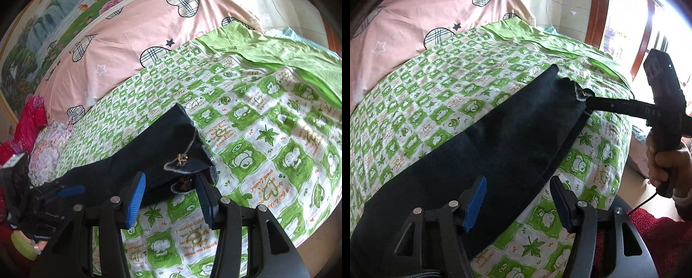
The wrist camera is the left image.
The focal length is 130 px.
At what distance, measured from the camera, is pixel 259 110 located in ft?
0.477

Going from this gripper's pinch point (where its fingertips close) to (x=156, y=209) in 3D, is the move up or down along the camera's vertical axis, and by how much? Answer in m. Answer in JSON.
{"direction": "down", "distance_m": 0.044}

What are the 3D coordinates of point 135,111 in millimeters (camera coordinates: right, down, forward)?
(-109, -96, 408)

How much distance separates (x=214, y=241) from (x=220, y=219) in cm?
5.1

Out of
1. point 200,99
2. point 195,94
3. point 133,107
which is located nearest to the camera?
point 200,99

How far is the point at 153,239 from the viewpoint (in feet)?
0.386

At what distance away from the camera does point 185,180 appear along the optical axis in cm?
13.1

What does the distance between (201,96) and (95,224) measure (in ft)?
0.819

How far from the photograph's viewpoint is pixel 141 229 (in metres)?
0.135

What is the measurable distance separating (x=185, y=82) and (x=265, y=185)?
32.6 cm

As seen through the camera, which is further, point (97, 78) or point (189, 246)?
point (97, 78)

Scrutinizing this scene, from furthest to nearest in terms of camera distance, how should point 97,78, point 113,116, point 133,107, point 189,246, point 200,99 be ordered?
point 97,78, point 113,116, point 133,107, point 200,99, point 189,246

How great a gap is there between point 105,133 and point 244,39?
671mm

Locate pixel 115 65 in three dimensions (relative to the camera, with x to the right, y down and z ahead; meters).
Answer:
(-0.259, -0.366, 0.523)

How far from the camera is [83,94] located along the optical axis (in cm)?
57.9

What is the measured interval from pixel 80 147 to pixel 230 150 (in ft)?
1.777

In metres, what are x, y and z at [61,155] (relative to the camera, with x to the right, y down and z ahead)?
(-0.568, 0.076, 0.521)

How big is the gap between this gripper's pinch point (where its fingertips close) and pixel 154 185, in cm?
2.9

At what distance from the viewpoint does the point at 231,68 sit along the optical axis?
0.267 m

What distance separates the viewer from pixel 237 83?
0.206 m

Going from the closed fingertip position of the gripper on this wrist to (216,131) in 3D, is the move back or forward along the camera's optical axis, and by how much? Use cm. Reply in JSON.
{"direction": "forward", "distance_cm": 3.9}

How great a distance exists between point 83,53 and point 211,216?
0.774 metres

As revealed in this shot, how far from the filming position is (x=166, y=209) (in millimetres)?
134

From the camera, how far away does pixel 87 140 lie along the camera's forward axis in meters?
0.455

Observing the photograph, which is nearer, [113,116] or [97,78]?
[113,116]

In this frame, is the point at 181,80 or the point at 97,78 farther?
the point at 97,78

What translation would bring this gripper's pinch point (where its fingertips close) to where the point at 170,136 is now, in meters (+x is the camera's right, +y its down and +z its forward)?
(0.000, -0.043, 0.041)
